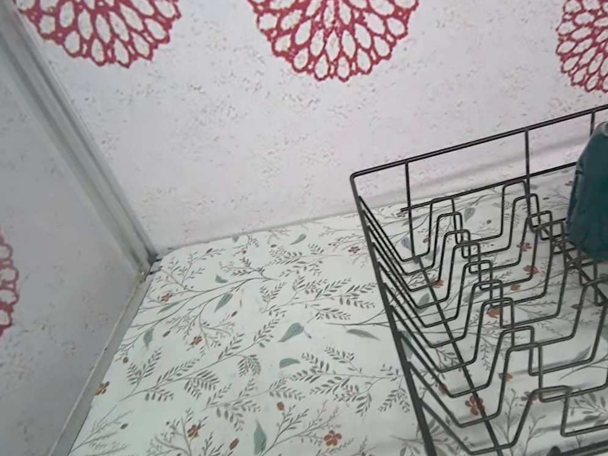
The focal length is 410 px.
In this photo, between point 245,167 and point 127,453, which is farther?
point 245,167

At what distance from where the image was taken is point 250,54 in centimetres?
53.0

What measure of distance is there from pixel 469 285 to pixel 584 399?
0.155m

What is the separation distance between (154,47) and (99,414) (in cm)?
38.9

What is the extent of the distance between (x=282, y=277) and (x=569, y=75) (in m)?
0.452

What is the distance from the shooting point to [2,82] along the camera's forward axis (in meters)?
0.525

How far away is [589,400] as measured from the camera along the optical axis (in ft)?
0.958

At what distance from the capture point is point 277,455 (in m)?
0.348

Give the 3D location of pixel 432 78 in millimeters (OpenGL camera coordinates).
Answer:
(168, 181, -526)

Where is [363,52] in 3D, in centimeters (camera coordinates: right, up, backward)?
(7.7, 20.3, -51.7)

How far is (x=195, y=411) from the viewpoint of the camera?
411 mm

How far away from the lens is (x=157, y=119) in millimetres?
582

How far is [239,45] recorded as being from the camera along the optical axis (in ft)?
1.724

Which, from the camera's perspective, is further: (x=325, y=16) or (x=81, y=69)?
(x=81, y=69)

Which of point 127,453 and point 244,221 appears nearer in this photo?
point 127,453

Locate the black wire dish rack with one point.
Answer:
(380, 250)

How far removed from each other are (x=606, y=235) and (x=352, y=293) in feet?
0.886

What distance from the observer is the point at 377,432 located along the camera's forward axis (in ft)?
1.092
